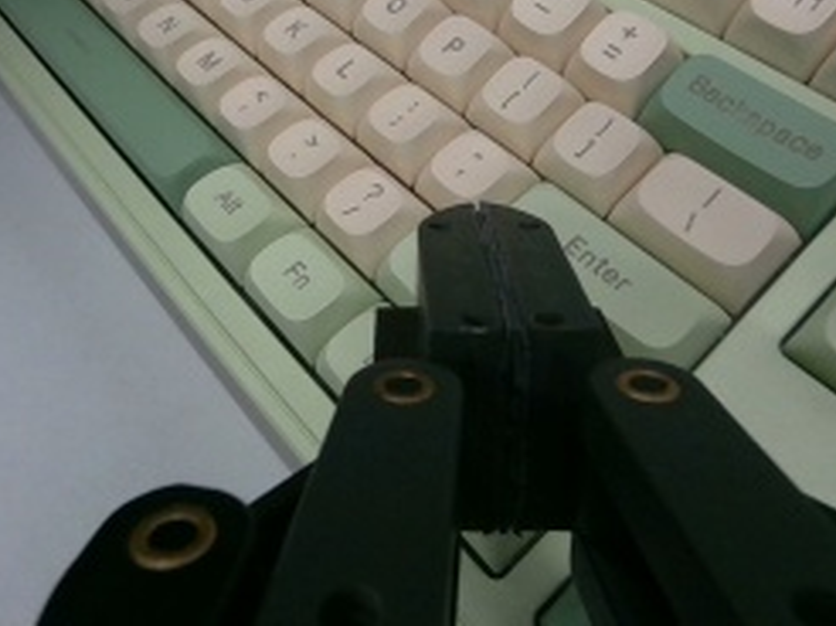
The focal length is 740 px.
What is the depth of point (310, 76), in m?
0.160
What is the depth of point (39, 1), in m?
0.195
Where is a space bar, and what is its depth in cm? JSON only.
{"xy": [141, 113], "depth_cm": 16.5}
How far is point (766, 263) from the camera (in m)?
0.120
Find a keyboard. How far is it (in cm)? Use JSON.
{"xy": [406, 22], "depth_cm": 16.1}
